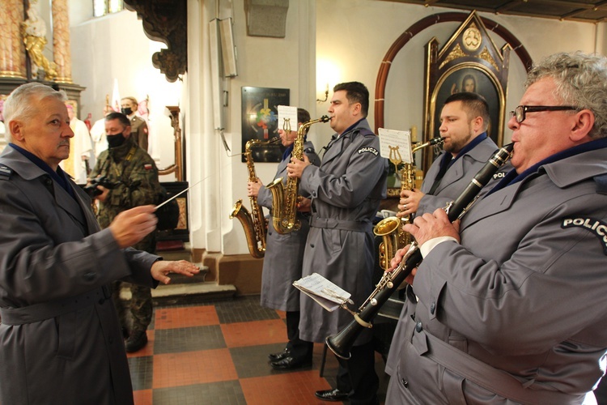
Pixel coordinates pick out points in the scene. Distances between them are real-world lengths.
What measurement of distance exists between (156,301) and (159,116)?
757 centimetres

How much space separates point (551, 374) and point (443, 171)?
1656mm

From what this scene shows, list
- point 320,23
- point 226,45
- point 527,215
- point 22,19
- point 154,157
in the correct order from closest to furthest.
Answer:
point 527,215 < point 226,45 < point 320,23 < point 22,19 < point 154,157

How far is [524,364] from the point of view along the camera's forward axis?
1247mm

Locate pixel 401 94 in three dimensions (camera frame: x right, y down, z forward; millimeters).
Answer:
(1431, -1585, 6449)

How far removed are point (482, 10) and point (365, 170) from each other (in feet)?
17.0

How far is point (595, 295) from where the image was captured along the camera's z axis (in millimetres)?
1128

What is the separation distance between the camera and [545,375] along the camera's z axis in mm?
1249

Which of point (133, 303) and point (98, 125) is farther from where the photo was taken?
point (98, 125)

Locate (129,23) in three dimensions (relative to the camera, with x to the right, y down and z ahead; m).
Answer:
(-4.85, -5.01, 12.27)

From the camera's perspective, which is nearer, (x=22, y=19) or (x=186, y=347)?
(x=186, y=347)

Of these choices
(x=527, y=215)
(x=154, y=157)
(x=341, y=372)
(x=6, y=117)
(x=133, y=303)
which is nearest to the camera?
(x=527, y=215)

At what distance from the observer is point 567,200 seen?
1.17 m

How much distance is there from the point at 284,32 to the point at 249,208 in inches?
80.1

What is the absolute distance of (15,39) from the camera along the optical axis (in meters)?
8.58

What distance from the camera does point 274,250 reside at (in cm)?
352

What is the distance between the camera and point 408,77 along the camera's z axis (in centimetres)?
644

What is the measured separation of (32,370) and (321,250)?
5.95 ft

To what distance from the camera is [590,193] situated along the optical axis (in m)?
1.16

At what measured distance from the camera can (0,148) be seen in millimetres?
7152

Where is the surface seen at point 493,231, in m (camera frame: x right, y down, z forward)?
(0.57, 0.09, 1.33)

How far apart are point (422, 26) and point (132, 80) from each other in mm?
8556

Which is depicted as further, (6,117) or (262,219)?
(262,219)
